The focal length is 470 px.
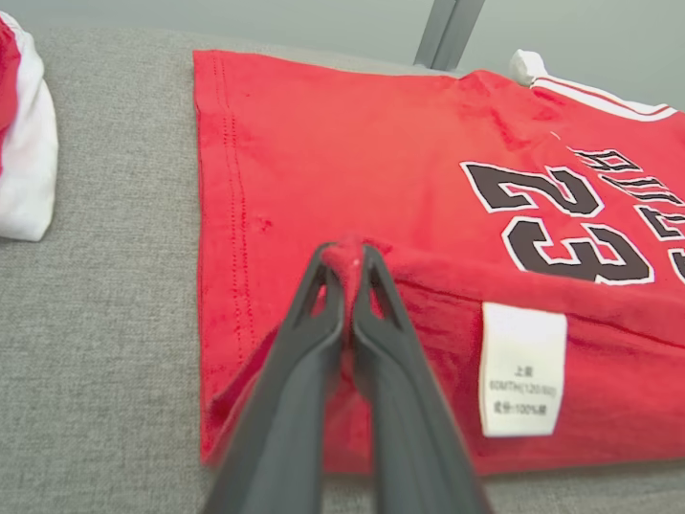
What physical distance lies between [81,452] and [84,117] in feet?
0.541

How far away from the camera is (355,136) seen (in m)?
0.257

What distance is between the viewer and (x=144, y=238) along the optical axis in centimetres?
18.0

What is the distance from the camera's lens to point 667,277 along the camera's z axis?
23.3cm

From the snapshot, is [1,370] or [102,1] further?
[102,1]

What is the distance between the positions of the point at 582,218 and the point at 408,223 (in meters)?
0.106

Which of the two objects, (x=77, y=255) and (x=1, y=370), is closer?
(x=1, y=370)

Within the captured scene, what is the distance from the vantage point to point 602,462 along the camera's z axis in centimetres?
16.4

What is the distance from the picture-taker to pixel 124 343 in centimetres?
15.2

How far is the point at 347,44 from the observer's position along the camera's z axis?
638mm

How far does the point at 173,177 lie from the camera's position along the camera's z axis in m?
0.207

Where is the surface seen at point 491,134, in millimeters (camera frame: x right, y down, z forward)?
(94, -78, 293)

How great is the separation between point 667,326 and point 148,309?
0.168 metres

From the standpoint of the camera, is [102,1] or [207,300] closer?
[207,300]

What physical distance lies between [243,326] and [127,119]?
0.138m

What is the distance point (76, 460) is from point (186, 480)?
31 millimetres

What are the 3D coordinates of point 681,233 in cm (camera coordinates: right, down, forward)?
(19.0, -1.3, 25.9)

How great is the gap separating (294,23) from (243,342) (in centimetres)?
56.4

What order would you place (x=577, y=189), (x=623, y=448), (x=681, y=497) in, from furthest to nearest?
(x=577, y=189)
(x=681, y=497)
(x=623, y=448)

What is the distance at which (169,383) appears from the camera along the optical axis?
147 millimetres

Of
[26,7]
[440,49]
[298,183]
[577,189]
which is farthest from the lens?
[440,49]

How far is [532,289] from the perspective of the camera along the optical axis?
123 mm

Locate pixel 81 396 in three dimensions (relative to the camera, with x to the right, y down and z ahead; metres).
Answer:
(-0.079, 0.042, 0.138)
